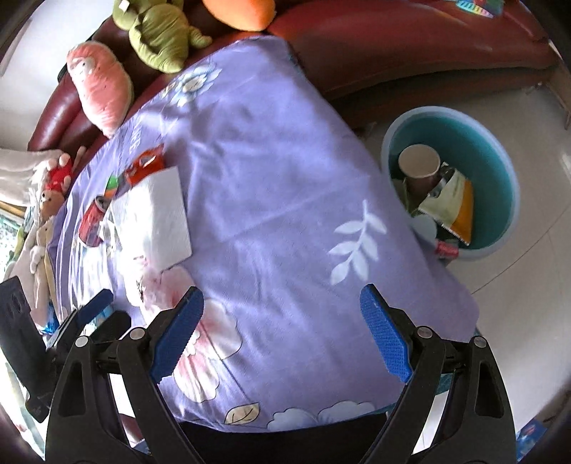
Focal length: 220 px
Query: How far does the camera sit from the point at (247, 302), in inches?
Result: Around 7.9 inches.
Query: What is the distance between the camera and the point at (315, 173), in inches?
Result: I'd estimate 8.3 inches.
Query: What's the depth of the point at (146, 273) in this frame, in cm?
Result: Estimated at 21.6 centimetres.
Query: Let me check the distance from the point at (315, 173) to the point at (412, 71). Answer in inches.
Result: 20.5 inches or so.
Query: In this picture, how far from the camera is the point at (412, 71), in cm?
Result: Depth: 39.6 centimetres.
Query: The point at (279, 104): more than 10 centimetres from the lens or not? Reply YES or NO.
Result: YES.
